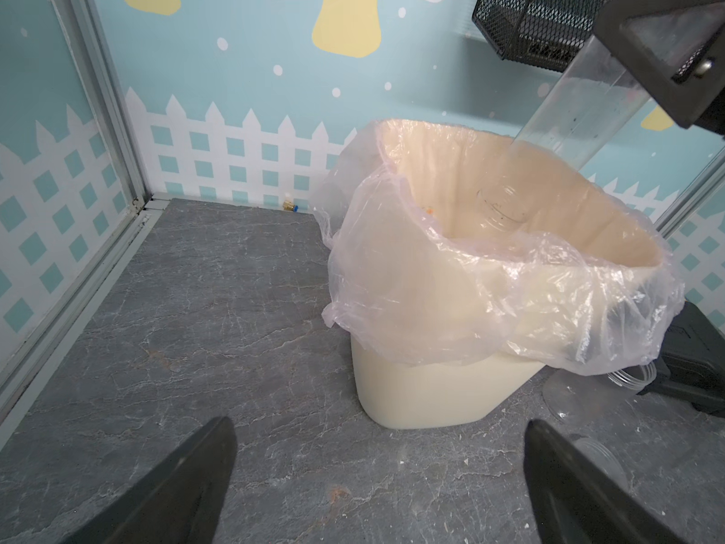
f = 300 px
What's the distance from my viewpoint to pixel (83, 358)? 35.8 cm
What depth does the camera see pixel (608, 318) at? 17.9 cm
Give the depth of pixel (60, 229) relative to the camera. 44.5 cm
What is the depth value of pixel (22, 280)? 39.6 cm
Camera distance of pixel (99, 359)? 36.0 cm
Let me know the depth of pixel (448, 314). 17.8 cm
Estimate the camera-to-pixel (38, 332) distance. 40.9 cm
